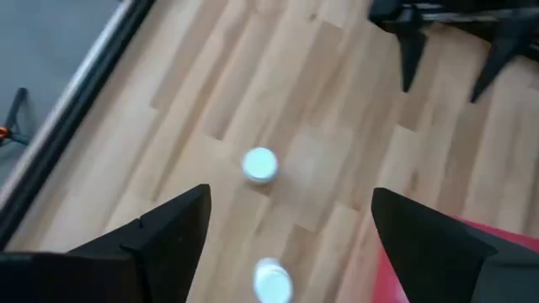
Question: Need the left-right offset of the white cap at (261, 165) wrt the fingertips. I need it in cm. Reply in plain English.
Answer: The left/right gap between the gripper fingers and the white cap at (261, 165) measures 2.2 cm left.

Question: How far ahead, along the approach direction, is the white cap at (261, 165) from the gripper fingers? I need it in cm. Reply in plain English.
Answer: Ignoring sideways offset, the white cap at (261, 165) is ahead of the fingertips along the approach axis by 18.9 cm.

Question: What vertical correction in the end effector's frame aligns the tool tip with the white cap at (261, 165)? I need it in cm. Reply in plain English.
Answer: The TCP, moving up or down in the end effector's frame to center on the white cap at (261, 165), needs to go 6.2 cm down.

